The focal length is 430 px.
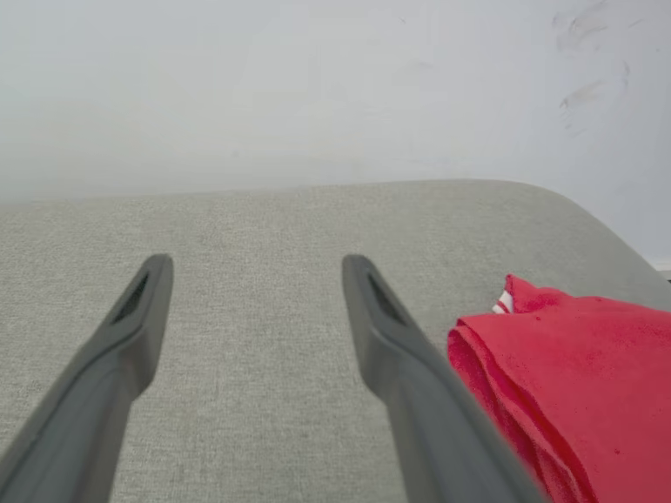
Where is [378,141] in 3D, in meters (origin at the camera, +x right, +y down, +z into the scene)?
(0.054, -0.145, 0.576)

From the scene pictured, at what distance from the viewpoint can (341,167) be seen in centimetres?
59.1

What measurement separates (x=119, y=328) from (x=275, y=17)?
48.3 centimetres

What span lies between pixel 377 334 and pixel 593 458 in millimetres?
152

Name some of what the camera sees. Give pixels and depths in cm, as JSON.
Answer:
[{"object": "garment", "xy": [643, 422], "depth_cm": 20.9}]

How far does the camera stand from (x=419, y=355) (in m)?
0.081

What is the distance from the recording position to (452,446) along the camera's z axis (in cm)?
6.8

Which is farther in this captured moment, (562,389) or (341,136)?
(341,136)

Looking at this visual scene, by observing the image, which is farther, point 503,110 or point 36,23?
point 503,110

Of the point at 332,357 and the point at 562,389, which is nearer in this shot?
the point at 562,389

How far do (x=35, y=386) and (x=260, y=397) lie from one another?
128 millimetres

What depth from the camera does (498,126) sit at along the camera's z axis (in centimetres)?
59.1

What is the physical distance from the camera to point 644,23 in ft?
1.777

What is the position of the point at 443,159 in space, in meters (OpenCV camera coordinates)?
(0.142, -0.124, 0.607)

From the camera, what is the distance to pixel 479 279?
320 millimetres

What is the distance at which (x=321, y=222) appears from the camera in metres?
0.368

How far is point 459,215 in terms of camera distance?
15.48 inches

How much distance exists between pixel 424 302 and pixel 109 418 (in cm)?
24.9
